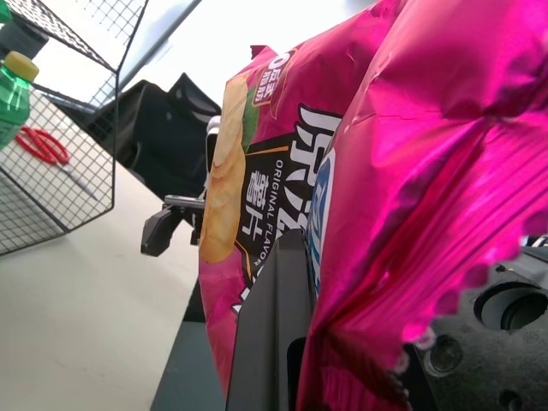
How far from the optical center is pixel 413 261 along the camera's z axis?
61 millimetres

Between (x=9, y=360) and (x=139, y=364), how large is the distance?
12.8 cm

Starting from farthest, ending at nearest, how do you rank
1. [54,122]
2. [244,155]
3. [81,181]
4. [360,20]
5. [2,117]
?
[54,122]
[81,181]
[2,117]
[244,155]
[360,20]

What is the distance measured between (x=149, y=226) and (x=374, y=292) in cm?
21.6

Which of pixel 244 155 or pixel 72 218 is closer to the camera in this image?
pixel 244 155

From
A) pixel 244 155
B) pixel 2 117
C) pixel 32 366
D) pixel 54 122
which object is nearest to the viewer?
pixel 244 155

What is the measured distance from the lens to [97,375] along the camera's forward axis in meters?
0.320

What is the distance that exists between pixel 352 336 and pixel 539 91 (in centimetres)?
5.4

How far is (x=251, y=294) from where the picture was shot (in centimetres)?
7.6

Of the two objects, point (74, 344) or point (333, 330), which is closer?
point (333, 330)

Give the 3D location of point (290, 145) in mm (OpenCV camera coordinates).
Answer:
(6, -21, 113)

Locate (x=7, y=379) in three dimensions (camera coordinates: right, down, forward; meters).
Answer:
(-0.209, 0.136, 0.262)

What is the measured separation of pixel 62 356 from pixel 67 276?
11.0 centimetres

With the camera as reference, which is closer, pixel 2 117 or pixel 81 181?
pixel 2 117

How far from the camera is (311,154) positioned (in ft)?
0.350

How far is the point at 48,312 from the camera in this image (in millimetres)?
335

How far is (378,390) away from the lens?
6.1 cm

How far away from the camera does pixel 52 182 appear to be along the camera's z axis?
0.520 meters

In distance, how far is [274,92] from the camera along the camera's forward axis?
11.9cm

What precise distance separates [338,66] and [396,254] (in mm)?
58

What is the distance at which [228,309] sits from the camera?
5.43 inches

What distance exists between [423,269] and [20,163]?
599 mm

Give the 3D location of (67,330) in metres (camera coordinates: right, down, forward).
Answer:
(-0.207, 0.125, 0.334)
